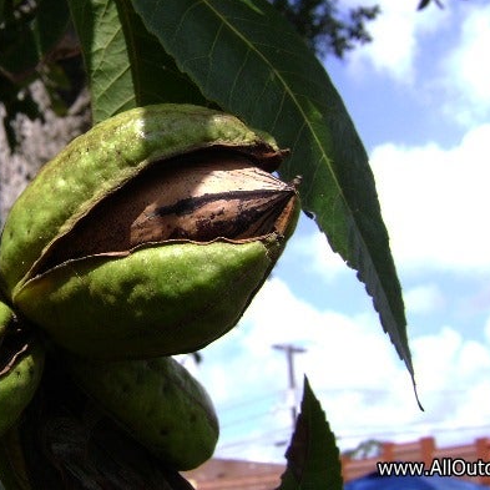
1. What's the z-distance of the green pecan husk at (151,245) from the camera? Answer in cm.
The green pecan husk at (151,245) sits about 21.9 centimeters away.
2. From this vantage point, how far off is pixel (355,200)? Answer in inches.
The depth is 9.6 inches.
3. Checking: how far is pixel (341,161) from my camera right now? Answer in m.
That's 0.245 meters.
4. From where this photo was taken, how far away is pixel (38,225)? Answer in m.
The camera is 0.225 meters from pixel (38,225).
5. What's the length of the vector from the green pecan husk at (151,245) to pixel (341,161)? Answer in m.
Just about 0.044 meters.
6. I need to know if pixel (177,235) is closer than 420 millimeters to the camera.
Yes.
